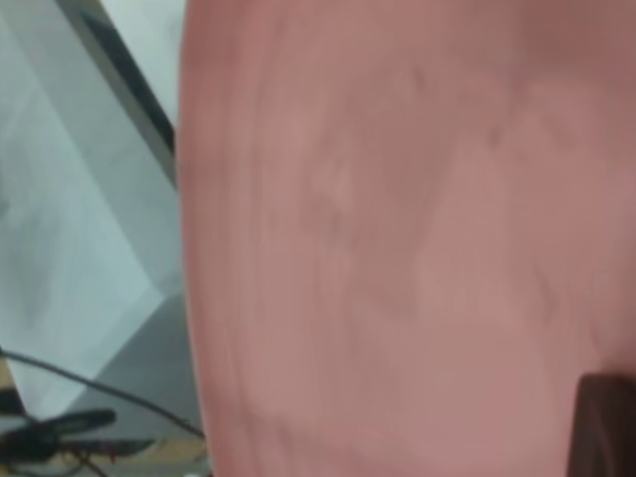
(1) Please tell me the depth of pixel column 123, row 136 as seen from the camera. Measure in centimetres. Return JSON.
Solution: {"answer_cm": 115.8}
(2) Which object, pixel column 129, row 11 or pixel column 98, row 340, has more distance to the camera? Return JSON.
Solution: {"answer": "pixel column 98, row 340"}
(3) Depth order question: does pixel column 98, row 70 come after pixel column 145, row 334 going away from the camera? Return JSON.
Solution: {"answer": true}
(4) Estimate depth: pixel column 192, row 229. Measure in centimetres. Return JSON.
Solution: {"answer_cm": 25.3}
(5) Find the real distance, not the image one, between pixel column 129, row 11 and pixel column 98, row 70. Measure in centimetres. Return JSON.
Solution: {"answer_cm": 77.2}
